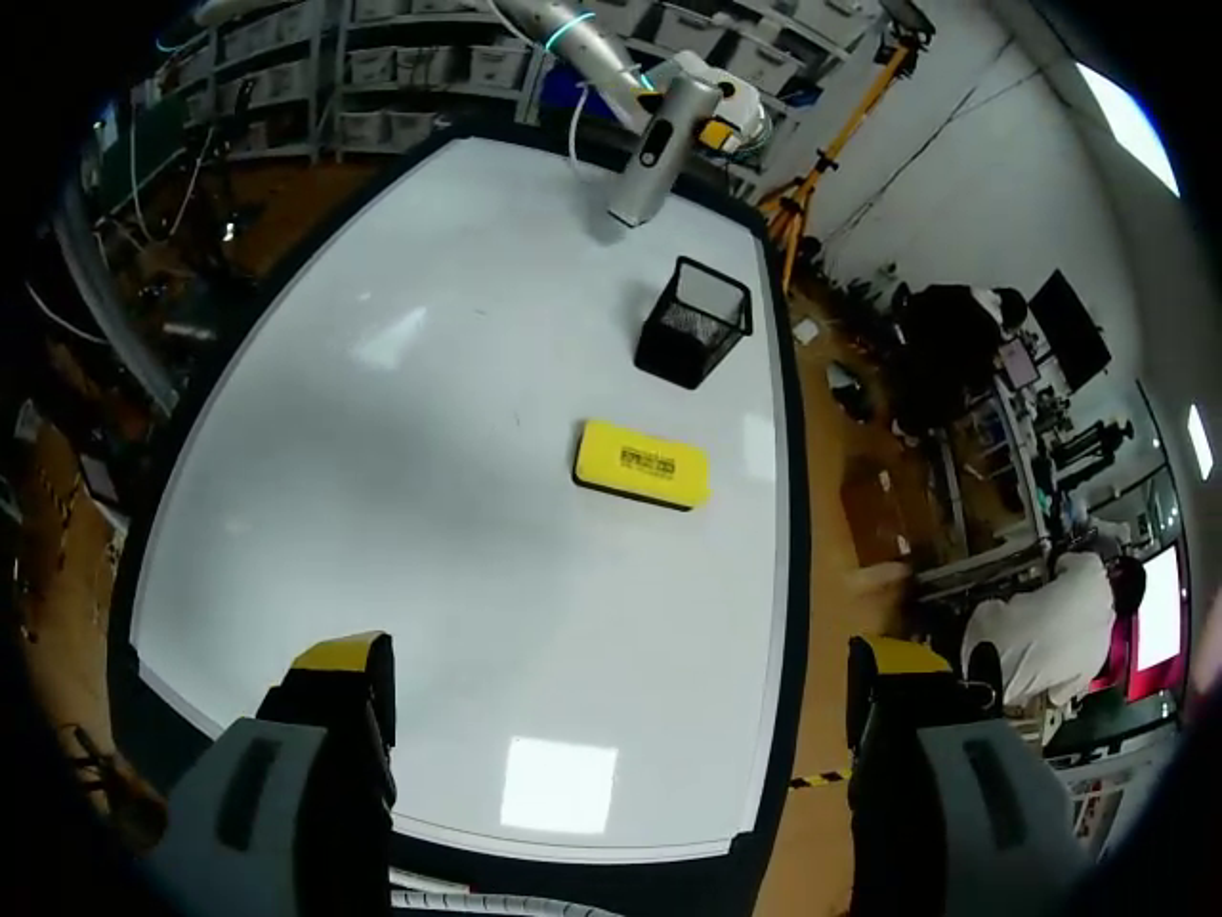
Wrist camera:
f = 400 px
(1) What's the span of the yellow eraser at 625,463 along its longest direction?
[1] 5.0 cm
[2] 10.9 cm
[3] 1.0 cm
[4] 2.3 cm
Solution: 2
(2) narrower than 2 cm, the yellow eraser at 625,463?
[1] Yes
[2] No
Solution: 2
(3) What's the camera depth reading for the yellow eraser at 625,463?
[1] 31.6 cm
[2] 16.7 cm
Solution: 1
